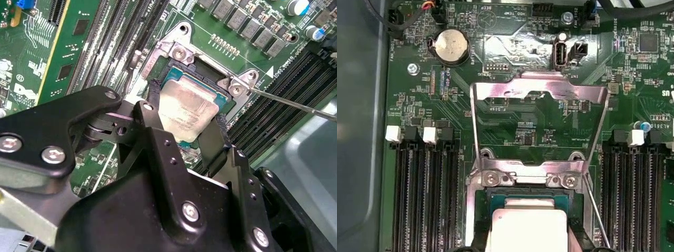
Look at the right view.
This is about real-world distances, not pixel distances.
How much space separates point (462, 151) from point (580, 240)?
0.269 feet

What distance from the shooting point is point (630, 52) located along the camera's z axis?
0.16m

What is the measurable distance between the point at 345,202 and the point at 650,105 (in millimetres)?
179

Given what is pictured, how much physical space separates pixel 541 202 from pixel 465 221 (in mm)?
46

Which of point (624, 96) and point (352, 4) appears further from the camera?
point (624, 96)

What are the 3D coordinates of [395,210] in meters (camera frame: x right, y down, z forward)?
(-0.065, 0.050, 0.161)

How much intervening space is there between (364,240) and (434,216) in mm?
39

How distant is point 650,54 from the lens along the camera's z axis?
163 mm

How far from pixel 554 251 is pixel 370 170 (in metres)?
0.12

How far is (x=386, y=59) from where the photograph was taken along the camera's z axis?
16.6cm

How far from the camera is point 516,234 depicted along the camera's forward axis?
0.15 meters

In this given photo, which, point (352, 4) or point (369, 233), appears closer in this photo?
point (352, 4)

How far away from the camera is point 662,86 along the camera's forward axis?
0.533 feet

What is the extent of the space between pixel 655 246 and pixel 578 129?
3.26 inches

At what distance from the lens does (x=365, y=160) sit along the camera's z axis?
0.15 meters

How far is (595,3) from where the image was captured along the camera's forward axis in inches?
5.52

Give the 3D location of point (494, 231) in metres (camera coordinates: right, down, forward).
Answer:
(-0.006, 0.060, 0.152)

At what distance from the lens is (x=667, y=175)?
14.9cm

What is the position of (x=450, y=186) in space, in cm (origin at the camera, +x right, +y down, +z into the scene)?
(-3.3, 3.7, 16.1)

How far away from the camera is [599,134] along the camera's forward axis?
0.532 ft
